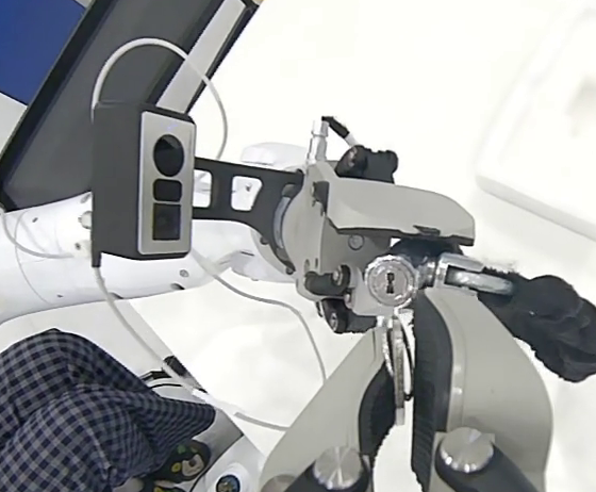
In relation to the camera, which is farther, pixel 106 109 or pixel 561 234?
pixel 561 234

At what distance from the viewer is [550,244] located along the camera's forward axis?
17.83 inches

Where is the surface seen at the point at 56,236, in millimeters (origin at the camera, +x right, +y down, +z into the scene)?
(-157, -4, 379)

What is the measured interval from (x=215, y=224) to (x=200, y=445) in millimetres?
1084

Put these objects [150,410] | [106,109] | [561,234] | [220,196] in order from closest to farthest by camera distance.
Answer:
1. [106,109]
2. [220,196]
3. [561,234]
4. [150,410]

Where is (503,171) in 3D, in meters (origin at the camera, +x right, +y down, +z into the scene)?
(0.186, -0.072, 0.457)

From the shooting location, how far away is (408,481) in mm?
469

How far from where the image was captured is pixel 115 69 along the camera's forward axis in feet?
4.090

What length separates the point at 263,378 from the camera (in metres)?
0.592

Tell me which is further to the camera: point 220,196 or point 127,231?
point 220,196

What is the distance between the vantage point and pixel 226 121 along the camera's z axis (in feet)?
2.306

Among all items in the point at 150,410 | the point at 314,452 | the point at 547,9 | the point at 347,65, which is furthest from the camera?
the point at 150,410

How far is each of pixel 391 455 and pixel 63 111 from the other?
1.143 metres

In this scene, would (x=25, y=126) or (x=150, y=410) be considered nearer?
(x=150, y=410)

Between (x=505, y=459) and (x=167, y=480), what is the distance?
4.385ft

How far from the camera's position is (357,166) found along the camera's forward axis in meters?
0.252

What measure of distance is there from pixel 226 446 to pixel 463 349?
1367 mm

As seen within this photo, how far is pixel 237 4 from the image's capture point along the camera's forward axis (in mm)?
1604

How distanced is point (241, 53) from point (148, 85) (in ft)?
1.648

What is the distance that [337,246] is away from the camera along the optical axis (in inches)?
10.06

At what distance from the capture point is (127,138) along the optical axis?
0.251 m

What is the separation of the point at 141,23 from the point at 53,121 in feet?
1.002

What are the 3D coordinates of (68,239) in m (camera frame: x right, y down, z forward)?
(-0.149, -0.003, 0.377)
